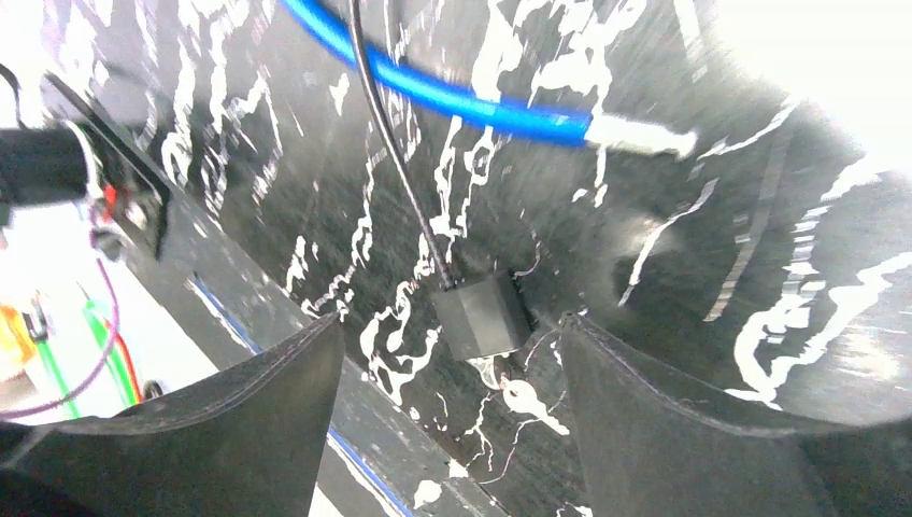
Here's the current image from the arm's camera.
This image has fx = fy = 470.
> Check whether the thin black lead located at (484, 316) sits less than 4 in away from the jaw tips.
yep
